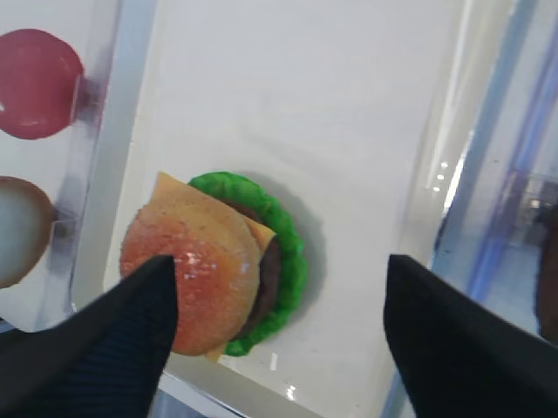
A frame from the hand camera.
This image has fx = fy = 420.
the surface at (x=415, y=267) / the surface at (x=343, y=16) distance = 20.0 centimetres.
dist the surface at (x=362, y=126) to the surface at (x=251, y=67) = 8.9 centimetres.
farther target (the surface at (x=366, y=320), the surface at (x=415, y=267)) = The surface at (x=366, y=320).
depth reading for the surface at (x=372, y=43) = 25.5 centimetres.
Distance (the surface at (x=437, y=35), the surface at (x=366, y=320)) = 17.2 centimetres.
measured depth of the surface at (x=437, y=35) = 23.9 centimetres.
